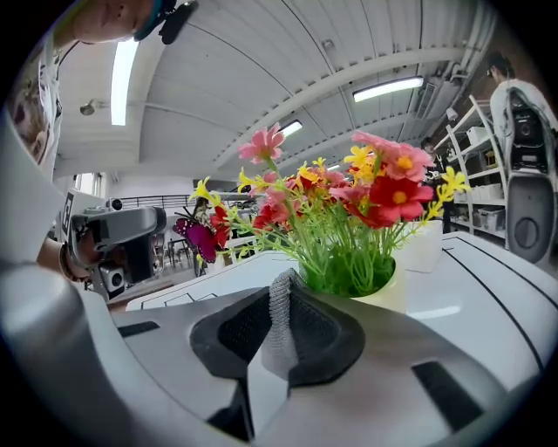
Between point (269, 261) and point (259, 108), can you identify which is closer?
point (269, 261)

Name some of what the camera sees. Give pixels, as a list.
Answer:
- white desk [497,289]
- pale round flower pot [390,296]

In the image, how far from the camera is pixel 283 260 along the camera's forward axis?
46.4cm

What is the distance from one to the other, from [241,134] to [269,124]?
77.8 centimetres

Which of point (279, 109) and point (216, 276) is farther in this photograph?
point (279, 109)

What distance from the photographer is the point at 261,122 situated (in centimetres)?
218.5

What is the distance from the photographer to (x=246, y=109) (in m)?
1.862

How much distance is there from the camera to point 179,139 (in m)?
2.005

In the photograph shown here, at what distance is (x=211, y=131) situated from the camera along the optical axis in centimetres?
215.4

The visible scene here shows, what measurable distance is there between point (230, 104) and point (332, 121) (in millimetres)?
2272

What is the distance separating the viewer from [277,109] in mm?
1932

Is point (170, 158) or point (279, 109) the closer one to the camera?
point (279, 109)

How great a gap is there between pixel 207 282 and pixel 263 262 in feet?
0.704

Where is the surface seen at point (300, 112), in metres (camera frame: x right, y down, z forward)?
(0.374, -2.190, 2.167)

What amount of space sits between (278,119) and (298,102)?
48.3 cm

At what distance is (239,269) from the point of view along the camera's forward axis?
456 mm

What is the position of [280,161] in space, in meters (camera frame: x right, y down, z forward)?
(-0.043, -2.138, 4.370)

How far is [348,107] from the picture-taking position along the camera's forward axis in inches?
81.59
